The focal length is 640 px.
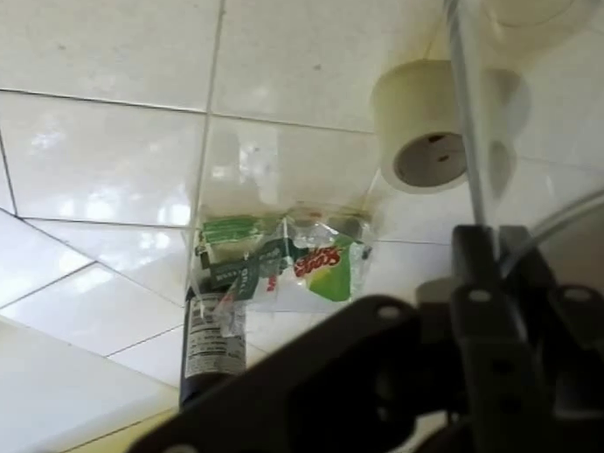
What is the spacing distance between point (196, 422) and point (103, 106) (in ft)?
0.96

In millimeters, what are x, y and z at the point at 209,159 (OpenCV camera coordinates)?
(-55, -41, 395)

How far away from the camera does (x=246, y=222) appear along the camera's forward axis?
1.453 feet

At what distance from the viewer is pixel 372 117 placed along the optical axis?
0.37 meters

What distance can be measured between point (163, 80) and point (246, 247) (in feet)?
0.50

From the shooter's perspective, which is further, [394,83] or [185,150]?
[185,150]

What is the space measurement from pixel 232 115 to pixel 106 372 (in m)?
0.36

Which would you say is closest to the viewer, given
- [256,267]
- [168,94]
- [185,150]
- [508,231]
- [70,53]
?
[508,231]

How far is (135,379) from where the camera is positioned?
2.113ft

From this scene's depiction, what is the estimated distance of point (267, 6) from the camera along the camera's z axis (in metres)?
0.31

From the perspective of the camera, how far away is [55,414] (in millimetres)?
719

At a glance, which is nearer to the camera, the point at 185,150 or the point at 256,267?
the point at 185,150

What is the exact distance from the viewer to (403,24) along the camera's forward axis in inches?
12.72

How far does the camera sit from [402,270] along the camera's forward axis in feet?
1.68

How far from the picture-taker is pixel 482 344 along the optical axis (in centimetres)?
10.2

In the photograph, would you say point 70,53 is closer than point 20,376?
Yes

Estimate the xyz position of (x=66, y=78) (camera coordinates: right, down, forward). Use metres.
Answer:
(-0.119, -0.076, 0.340)

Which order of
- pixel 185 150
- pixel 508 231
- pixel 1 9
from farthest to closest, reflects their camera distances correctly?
pixel 185 150, pixel 1 9, pixel 508 231

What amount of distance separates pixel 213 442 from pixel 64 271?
16.47 inches

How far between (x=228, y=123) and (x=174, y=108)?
0.03 m

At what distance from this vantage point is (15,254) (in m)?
0.46

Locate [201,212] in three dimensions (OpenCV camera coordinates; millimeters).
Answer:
(-66, -9, 435)
